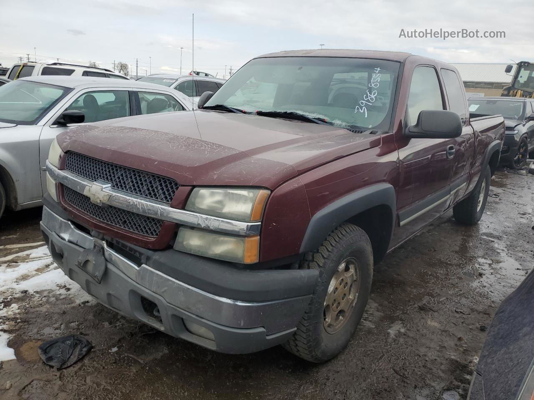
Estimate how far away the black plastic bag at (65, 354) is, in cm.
243.6
